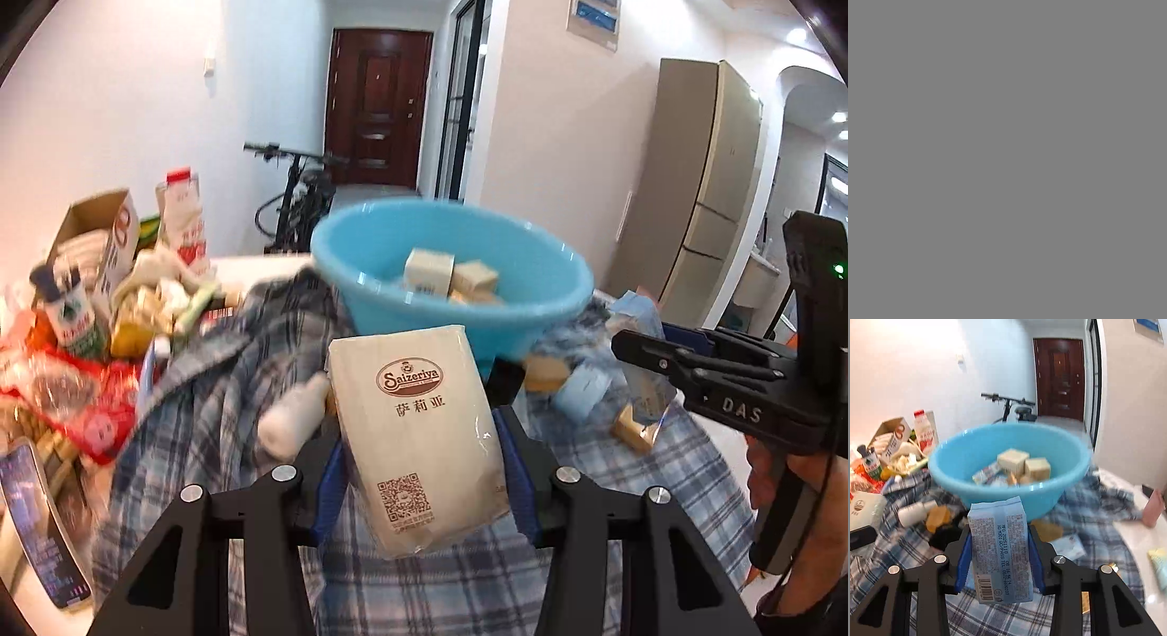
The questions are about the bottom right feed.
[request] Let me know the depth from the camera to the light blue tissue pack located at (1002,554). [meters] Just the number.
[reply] 0.096
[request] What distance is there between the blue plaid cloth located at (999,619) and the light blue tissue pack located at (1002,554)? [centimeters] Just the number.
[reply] 14.3
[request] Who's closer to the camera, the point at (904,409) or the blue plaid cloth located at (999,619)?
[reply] blue plaid cloth located at (999,619)
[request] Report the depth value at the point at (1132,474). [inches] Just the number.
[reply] 50.2
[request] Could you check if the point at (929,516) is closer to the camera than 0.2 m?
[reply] No
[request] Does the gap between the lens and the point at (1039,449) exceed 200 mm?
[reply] Yes
